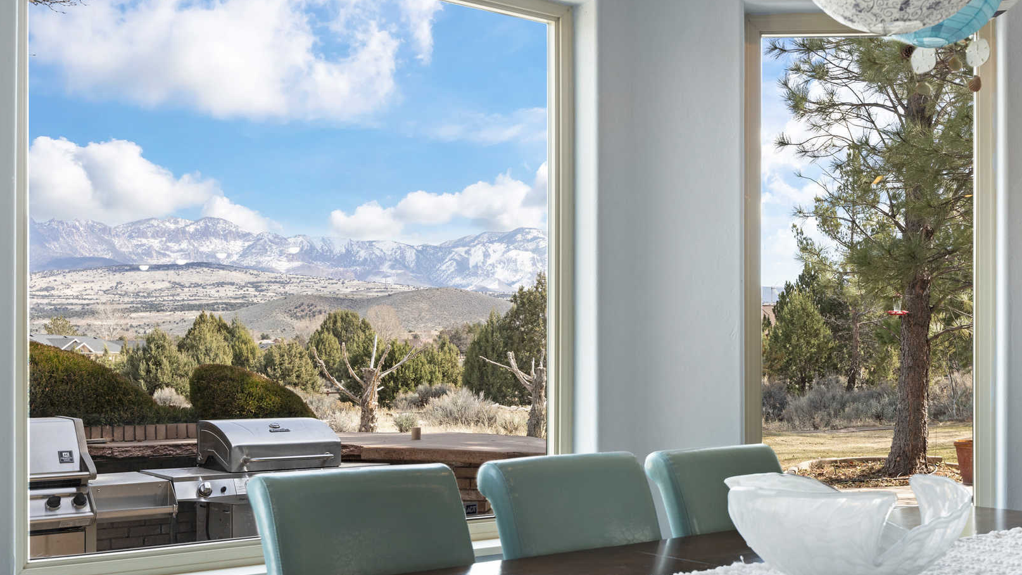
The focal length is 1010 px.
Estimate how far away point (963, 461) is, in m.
3.60
